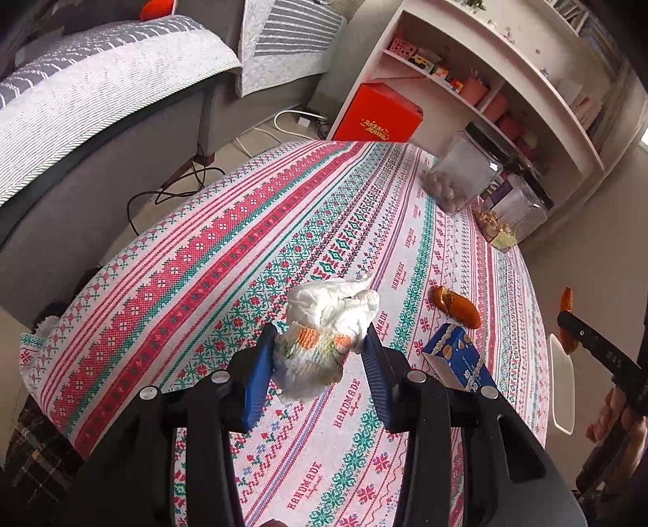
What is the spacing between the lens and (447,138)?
3.465 ft

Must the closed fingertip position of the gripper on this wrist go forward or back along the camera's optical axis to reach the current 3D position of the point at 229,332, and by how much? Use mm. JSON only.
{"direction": "forward", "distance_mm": 35}

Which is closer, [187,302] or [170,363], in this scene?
[170,363]

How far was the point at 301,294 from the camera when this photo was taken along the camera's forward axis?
4.26 inches

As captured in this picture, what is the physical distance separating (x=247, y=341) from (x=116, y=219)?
40.8cm

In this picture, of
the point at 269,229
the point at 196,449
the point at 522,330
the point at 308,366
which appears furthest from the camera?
the point at 522,330

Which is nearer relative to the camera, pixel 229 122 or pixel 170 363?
pixel 170 363

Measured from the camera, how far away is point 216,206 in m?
0.213

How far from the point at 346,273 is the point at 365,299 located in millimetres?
123

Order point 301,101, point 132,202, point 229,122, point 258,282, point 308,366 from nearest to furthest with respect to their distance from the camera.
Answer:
1. point 308,366
2. point 258,282
3. point 132,202
4. point 229,122
5. point 301,101

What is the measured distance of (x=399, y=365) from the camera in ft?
0.270

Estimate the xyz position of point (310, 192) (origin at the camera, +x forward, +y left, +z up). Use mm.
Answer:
(278, 10, 87)

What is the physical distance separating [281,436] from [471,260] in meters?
0.366

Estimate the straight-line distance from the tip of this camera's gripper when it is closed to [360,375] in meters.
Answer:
0.081

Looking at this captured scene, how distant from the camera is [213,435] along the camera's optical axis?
0.048 m

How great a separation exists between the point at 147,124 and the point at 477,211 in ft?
2.197

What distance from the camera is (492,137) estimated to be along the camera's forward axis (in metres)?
0.309

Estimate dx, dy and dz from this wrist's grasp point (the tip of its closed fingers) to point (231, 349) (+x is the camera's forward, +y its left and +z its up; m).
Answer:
(0.029, 0.061, -0.022)

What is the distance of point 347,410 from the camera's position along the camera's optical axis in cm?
16.4

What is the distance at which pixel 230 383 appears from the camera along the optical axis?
0.235 feet

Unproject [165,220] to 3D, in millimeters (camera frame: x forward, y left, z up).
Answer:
(186, 135, 41)

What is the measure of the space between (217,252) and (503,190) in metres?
0.509

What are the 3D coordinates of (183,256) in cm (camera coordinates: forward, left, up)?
(17.8, 10.9, 0.9)

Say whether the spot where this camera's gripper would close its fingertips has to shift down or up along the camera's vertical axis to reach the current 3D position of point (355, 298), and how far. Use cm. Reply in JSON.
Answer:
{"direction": "up", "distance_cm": 2.0}

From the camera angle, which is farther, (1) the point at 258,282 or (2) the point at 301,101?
(2) the point at 301,101

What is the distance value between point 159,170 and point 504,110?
1319mm

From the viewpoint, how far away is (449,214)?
1.327 ft
